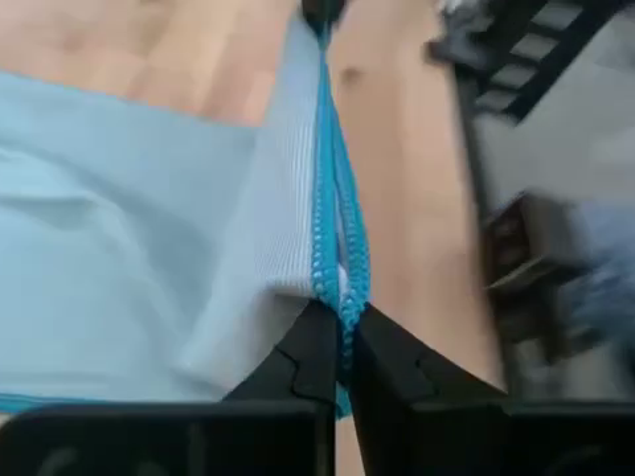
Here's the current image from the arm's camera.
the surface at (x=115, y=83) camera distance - 0.277 m
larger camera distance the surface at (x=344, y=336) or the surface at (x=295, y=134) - The surface at (x=295, y=134)
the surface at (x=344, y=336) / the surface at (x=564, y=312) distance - 0.172 m
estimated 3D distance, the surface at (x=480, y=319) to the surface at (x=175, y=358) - 0.163 m
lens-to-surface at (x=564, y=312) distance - 0.214 m
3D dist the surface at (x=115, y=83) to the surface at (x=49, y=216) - 0.110 m
